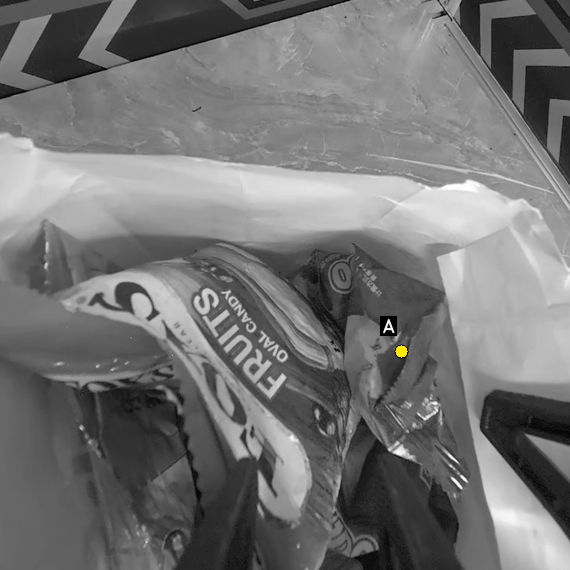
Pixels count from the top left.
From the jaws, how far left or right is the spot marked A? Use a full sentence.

The side-to-side move that centers the gripper on the spot marked A is 36 millimetres to the right.

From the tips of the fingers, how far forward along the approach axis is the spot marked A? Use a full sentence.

In the pointing direction, the distance still to close between the jaws and the spot marked A is 64 millimetres.

